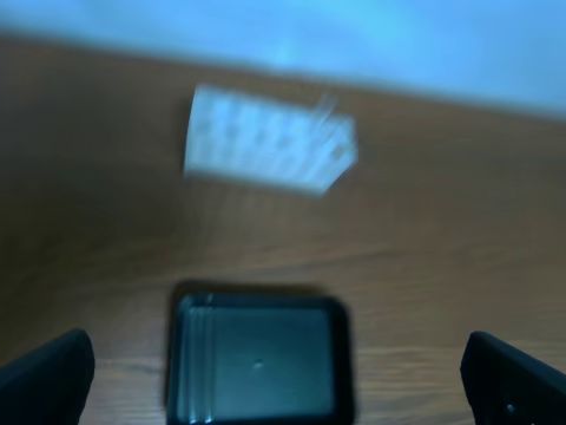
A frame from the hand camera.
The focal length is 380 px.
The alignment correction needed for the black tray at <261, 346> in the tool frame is 2.9 cm left and 23.6 cm down.
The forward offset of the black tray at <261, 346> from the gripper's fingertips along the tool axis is 22.9 cm.
